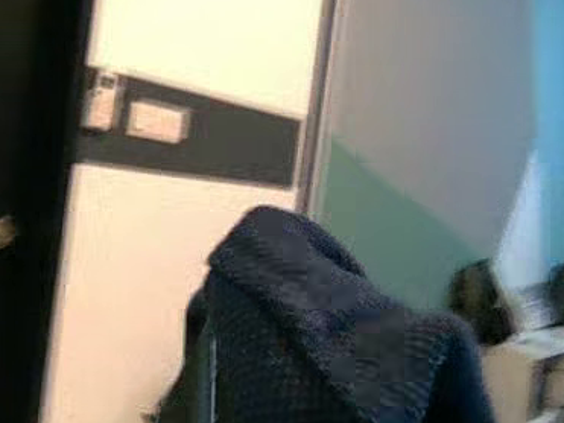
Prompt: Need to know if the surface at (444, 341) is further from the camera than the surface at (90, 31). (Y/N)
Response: N

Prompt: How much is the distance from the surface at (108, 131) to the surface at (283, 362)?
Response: About 119.7 centimetres, straight-line.

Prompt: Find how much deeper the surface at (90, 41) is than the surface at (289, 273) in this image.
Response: 105.5 centimetres.

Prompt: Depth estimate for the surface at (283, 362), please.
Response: Around 7.2 centimetres.

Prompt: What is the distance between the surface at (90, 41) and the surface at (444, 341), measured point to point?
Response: It comes to 118.5 centimetres.

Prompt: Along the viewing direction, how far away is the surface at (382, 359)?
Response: About 7.1 centimetres.

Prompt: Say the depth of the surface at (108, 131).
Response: 120.3 centimetres.

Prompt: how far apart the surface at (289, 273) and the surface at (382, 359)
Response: Around 1.9 centimetres, point to point.

